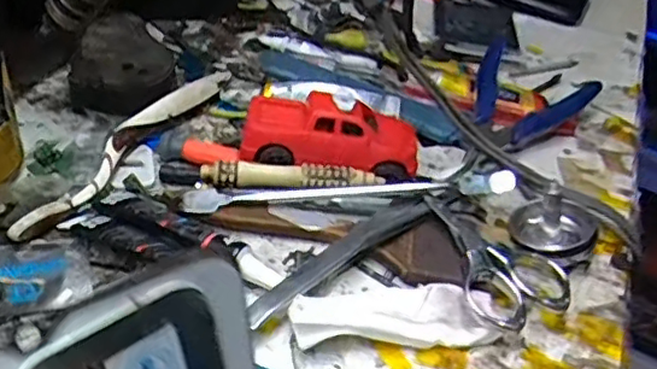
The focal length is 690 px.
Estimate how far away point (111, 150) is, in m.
0.37
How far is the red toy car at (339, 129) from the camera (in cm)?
37.4
